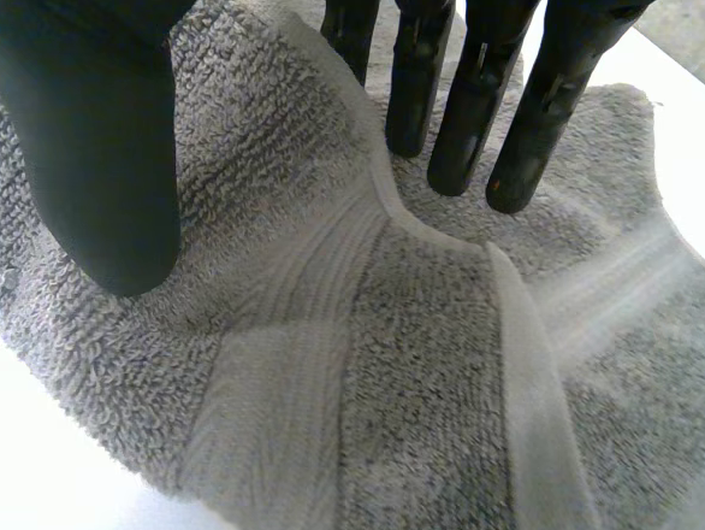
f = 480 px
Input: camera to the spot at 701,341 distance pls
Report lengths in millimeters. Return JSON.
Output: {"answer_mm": 217}
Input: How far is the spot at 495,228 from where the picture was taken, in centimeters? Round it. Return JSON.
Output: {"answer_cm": 22}
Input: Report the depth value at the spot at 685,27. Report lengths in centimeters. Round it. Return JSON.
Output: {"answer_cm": 52}
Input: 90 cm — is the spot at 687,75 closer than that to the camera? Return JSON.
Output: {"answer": true}
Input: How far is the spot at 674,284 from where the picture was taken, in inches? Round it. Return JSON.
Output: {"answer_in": 9}
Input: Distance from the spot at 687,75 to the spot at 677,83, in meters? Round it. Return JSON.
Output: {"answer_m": 0.04}
